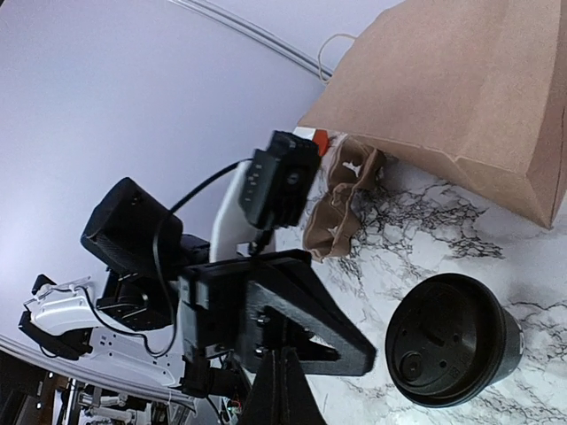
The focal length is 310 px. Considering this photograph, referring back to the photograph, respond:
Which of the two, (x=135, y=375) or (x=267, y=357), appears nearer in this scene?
(x=267, y=357)

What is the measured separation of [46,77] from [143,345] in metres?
0.64

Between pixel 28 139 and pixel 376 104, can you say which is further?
pixel 28 139

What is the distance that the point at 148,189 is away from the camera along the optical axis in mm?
667

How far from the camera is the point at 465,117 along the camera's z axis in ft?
0.61

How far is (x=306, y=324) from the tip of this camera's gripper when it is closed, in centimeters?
5.1

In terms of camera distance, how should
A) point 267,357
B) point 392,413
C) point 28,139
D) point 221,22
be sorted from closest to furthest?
point 267,357 → point 392,413 → point 28,139 → point 221,22

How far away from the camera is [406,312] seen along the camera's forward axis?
184 millimetres

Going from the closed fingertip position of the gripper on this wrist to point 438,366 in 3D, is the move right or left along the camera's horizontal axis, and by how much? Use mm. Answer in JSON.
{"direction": "right", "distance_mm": 94}

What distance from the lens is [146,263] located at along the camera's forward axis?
8.46 inches

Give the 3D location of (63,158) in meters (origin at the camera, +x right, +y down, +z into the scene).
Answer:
(-0.488, -0.120, 0.579)

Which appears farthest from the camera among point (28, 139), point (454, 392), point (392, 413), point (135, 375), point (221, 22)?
point (135, 375)

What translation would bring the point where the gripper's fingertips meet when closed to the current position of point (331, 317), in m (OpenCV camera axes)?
(0.027, 0.002, 0.052)

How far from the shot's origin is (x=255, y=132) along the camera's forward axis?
747mm

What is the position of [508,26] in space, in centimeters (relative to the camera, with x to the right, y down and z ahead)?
(18.6, -14.7, 16.3)

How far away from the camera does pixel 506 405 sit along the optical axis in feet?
0.56

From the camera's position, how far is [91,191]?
24.09 inches

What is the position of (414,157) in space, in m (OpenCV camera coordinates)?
(0.144, -0.055, 0.295)

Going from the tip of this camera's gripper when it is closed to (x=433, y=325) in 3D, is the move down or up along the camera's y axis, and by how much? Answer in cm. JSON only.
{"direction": "down", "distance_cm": 1.9}

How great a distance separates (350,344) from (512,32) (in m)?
0.25

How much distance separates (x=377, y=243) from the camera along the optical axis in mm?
406

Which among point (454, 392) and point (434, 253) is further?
point (434, 253)

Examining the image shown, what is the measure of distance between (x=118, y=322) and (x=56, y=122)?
0.54 meters

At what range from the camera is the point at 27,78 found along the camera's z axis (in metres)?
0.51

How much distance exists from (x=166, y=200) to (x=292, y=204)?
58.0 cm

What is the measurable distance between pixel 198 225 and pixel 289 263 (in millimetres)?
561
